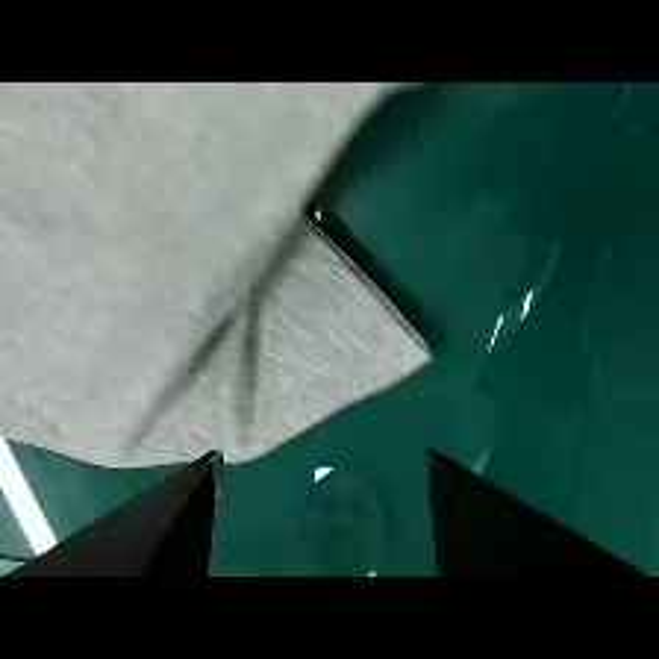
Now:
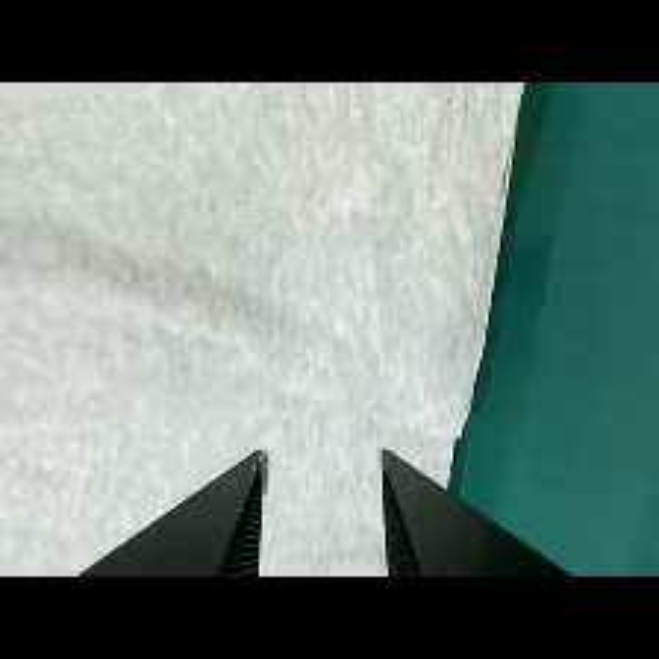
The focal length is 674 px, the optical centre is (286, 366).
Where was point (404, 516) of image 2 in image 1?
on the gripper
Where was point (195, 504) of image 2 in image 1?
on the gripper
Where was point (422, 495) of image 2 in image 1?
on the gripper
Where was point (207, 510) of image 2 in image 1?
on the gripper
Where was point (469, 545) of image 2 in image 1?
on the gripper
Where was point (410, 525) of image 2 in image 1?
on the gripper
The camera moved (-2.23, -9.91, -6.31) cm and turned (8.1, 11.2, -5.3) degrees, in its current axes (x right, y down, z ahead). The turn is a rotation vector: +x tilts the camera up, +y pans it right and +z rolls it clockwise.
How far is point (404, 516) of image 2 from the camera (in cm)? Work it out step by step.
In image 1: it moves with the camera, so can't triangulate
Depth ≈ 13.3 cm
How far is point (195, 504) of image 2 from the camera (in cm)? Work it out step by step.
In image 1: it moves with the camera, so can't triangulate
Depth ≈ 13.3 cm
